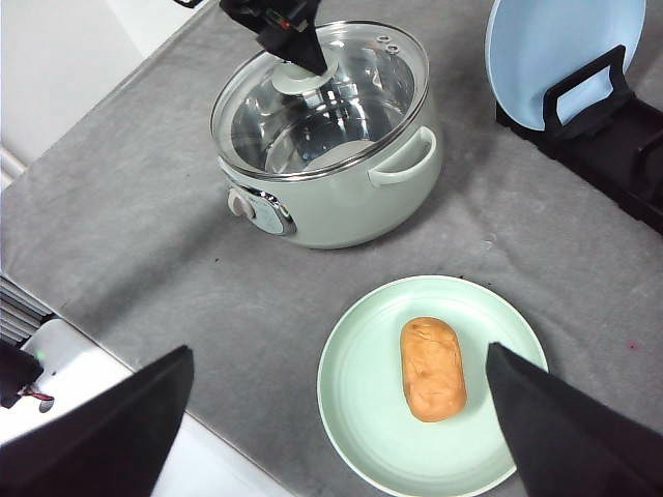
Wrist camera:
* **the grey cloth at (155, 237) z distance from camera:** 25.0 inches
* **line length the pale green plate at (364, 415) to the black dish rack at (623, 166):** 14.5 inches
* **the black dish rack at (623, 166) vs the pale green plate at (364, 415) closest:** the pale green plate
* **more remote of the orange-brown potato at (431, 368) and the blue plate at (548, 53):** the blue plate
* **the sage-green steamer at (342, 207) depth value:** 17.9 inches
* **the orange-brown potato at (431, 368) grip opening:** 2.0 inches
